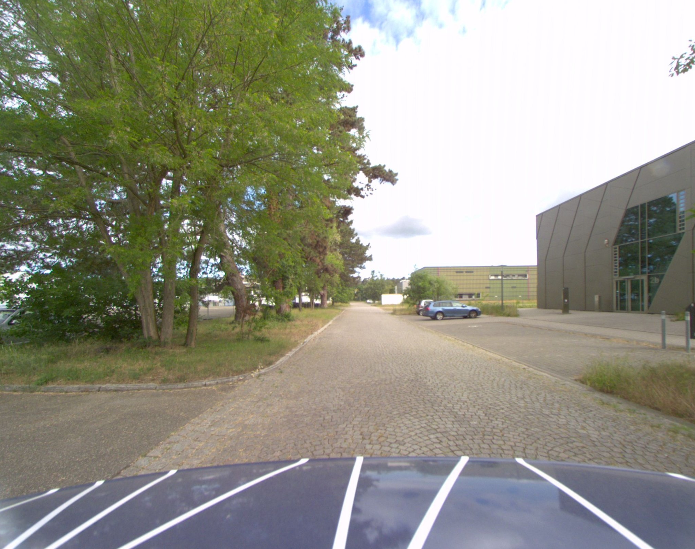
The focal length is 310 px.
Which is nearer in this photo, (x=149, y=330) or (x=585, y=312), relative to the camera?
(x=149, y=330)

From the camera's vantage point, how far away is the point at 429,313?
23320mm

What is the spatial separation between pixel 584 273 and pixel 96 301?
31434 mm

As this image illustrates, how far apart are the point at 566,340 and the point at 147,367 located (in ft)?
45.1

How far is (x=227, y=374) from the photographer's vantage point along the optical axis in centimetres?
662

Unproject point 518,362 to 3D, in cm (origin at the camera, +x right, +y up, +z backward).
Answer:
(473, -243, -817)

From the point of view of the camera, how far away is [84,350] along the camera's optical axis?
26.6 ft

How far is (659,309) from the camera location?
736 inches

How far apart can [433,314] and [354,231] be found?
23391mm

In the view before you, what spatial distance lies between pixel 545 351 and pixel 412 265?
26.1m

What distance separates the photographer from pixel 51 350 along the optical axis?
8.28 m

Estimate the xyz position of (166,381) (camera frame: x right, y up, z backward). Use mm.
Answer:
(-3539, -2114, -6122)

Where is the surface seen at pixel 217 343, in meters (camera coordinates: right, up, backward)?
(-4.66, -2.52, -11.26)

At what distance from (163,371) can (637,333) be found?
656 inches

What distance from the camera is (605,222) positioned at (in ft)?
76.8

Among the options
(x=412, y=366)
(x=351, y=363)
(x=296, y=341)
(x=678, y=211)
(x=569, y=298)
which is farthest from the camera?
(x=569, y=298)

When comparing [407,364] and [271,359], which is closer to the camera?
[407,364]

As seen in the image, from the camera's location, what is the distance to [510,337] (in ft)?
42.6

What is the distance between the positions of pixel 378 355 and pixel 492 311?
69.3 ft

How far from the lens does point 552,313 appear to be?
2455 cm

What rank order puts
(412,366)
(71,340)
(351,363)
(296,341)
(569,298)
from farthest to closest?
1. (569,298)
2. (296,341)
3. (71,340)
4. (351,363)
5. (412,366)

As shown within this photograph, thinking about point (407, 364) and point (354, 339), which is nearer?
point (407, 364)

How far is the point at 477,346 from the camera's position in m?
11.1
